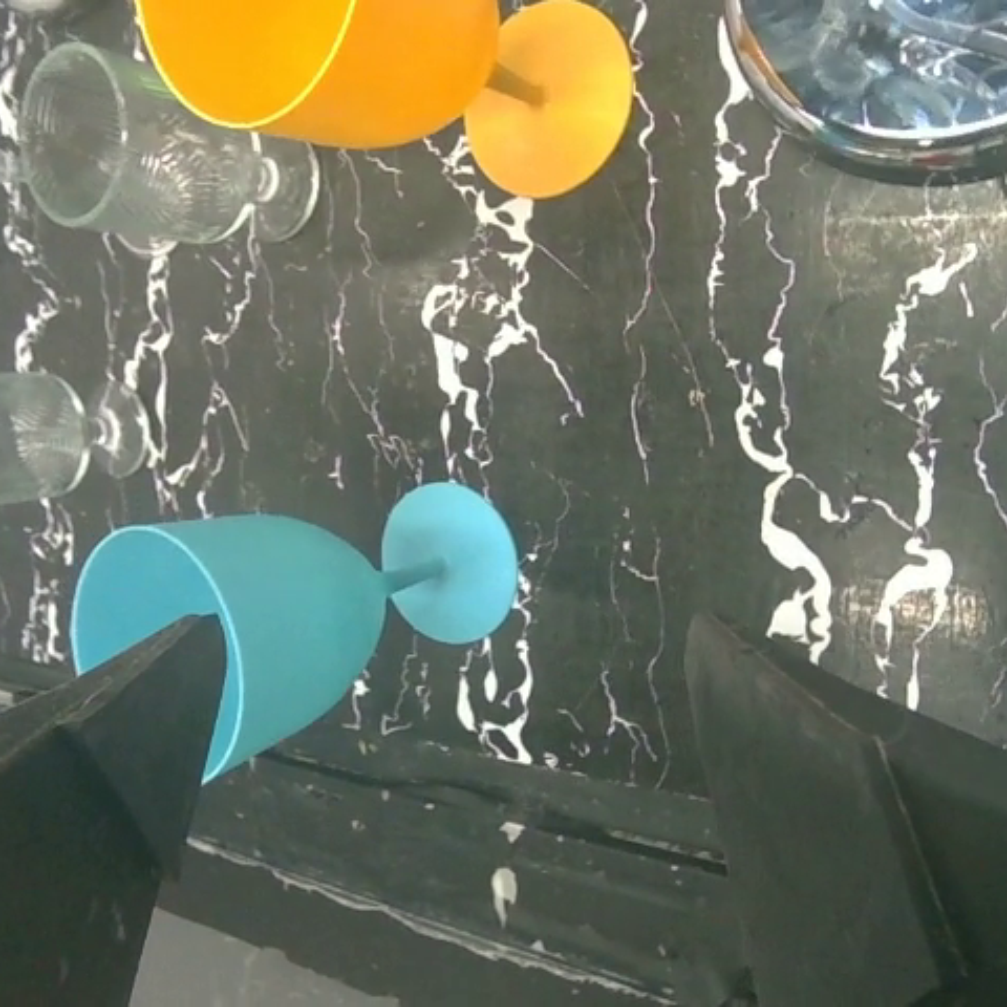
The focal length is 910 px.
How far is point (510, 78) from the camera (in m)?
0.363
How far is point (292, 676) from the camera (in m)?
0.281
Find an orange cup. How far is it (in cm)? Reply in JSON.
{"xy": [343, 89], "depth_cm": 22.7}
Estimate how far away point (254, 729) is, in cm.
27.3
